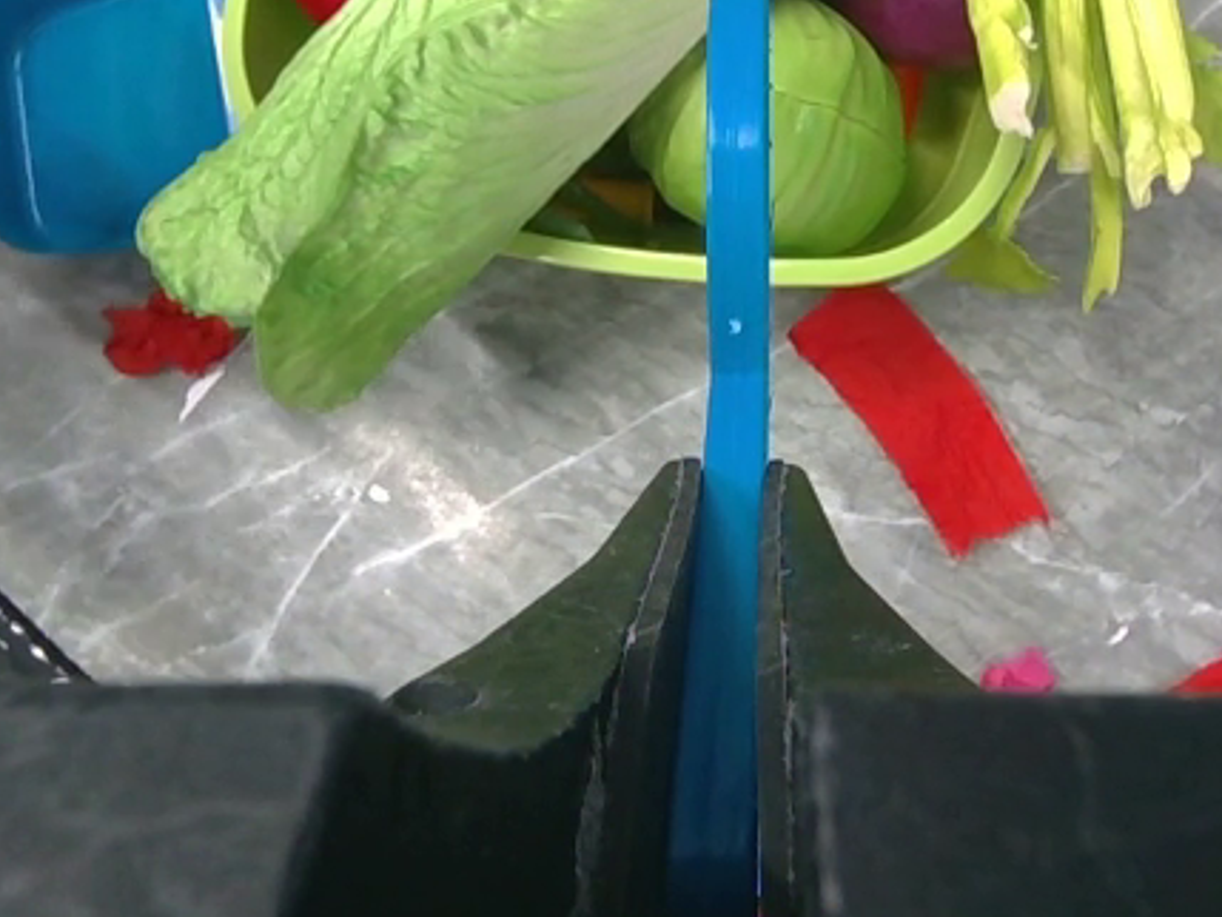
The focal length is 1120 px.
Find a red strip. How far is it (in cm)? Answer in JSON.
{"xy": [938, 428], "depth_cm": 42.8}
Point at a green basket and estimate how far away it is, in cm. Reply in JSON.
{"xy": [932, 212], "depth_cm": 39.4}
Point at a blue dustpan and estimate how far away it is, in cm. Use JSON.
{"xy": [89, 101], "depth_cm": 46.3}
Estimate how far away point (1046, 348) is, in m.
0.431
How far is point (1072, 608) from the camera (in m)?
0.422
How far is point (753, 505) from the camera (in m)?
0.130
